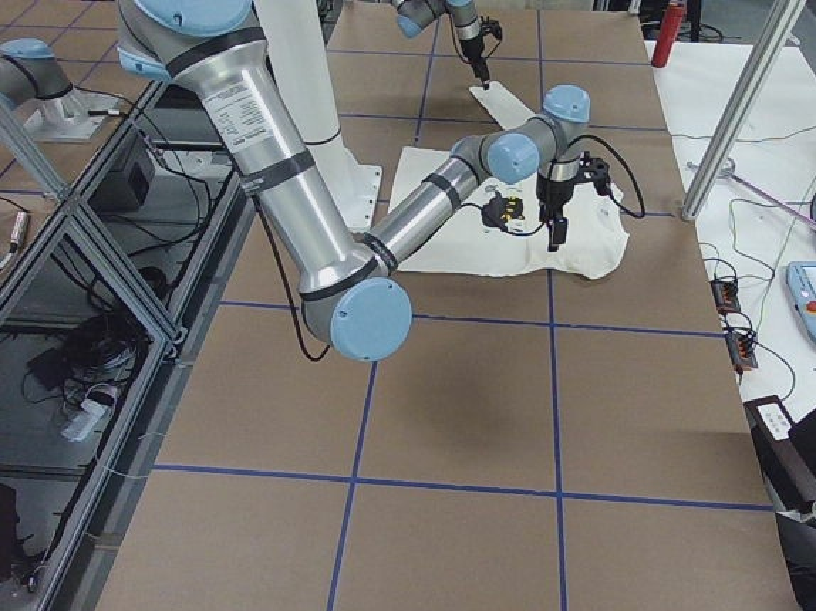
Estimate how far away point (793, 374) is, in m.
1.254
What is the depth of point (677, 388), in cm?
113.4
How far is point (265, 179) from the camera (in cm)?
62.3
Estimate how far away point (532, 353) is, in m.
1.191
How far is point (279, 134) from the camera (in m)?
0.611
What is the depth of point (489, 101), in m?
1.766
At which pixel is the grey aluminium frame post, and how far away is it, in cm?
(735, 122), 118.6 cm
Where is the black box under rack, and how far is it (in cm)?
(124, 188), 241.1 cm
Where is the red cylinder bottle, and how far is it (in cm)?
(673, 22), 196.1 cm
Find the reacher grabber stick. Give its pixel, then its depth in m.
(729, 171), 1.693 m
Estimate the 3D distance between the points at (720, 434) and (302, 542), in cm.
84.7
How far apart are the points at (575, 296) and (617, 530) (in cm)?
55.4
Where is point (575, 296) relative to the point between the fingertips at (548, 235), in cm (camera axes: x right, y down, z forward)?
9.4, 12.0, 15.7
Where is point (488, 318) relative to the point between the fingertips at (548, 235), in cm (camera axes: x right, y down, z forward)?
-12.1, 17.7, 11.5
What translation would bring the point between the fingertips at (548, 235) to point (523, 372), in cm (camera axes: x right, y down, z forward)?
-4.8, 29.8, 3.0
